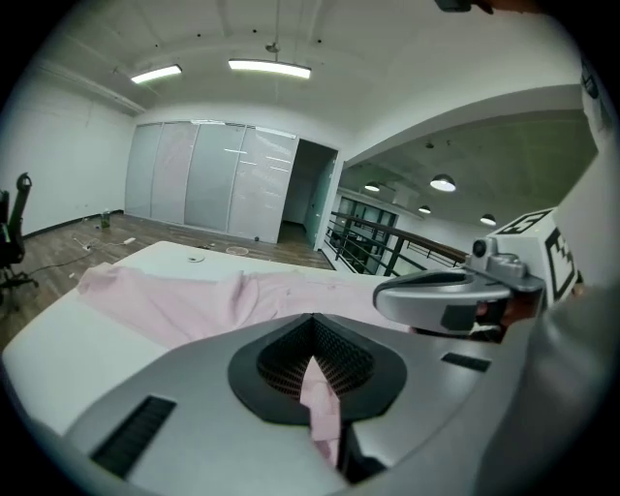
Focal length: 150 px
Order pixel <282, 363> and pixel <401, 296> by distance to the camera: which is closest?
Pixel <282, 363>
Determine whether pixel <294, 378> or pixel <227, 346> is closer to the camera.
Pixel <227, 346>
Pixel <347, 356> or pixel <271, 158>: which one is farther away from the camera?
Pixel <271, 158>
Distance of pixel <347, 356> relative to pixel <271, 158>, in inches? No need to be exact.
126in
Looking at this photo, what's the depth of pixel <332, 357>, in inches? No need to be exact.
3in
need distance pixel <294, 378> to pixel <227, 346>
(in inches) No need to be exact.
2in
Not the pixel distance, the real one: how far is pixel <401, 296> from pixel <282, 363>, in inches? No need to be exact.
4in
